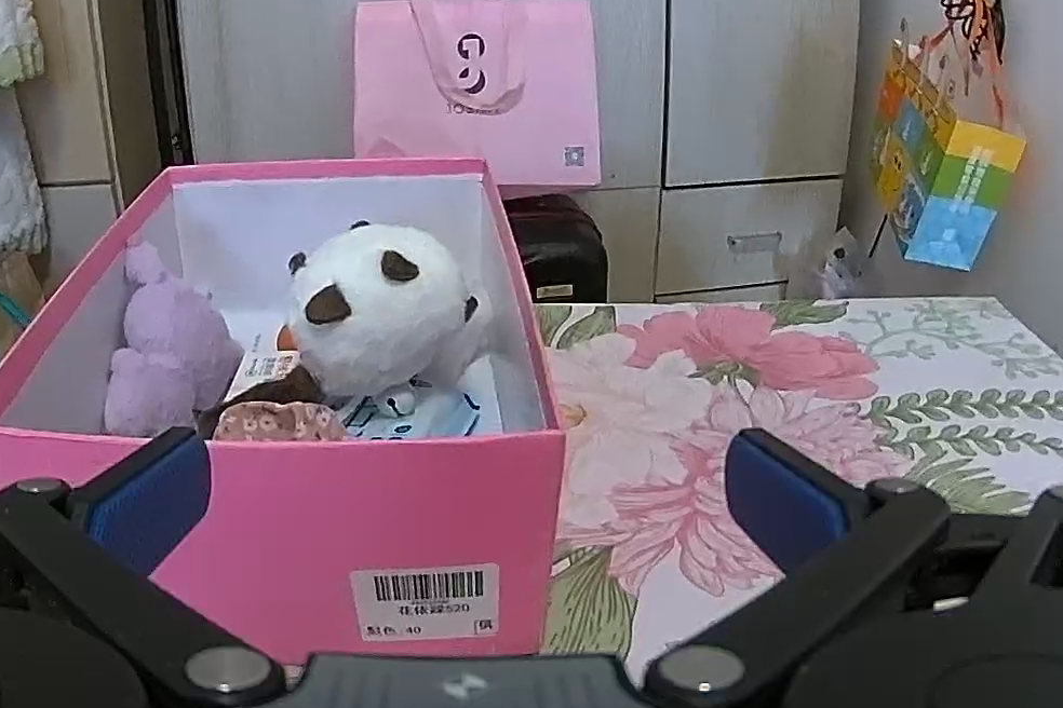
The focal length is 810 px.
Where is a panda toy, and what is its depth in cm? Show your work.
Position in the image: (380, 311)
Opposite edges: (386, 393), (393, 225)
Apparent size = sqrt((393 - 386)**2 + (393 - 225)**2) = 168 px
Real size ~ 7.6 cm
Distance = focal length * real size / apparent size = 810 * 7.6 / 168 = 36.6 cm
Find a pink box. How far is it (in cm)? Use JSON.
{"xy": [342, 532], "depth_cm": 24.4}
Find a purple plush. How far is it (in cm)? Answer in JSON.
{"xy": [164, 354], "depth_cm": 38.4}
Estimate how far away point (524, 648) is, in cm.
27.5
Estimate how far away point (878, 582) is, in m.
0.069
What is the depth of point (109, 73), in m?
1.193
